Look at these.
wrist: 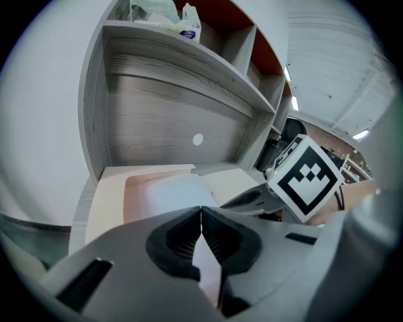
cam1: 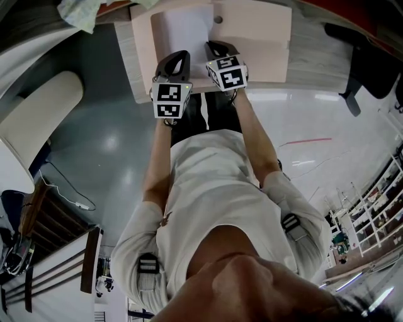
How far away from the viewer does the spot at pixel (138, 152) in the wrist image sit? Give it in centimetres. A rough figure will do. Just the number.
27
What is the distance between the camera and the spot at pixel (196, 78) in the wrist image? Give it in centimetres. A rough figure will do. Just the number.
23
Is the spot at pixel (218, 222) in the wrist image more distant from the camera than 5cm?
Yes
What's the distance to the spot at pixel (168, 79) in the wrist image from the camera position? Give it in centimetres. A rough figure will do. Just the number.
20
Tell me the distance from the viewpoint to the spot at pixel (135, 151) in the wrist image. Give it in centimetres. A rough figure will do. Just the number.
27
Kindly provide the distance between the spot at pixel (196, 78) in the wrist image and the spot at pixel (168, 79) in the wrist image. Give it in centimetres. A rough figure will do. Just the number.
9
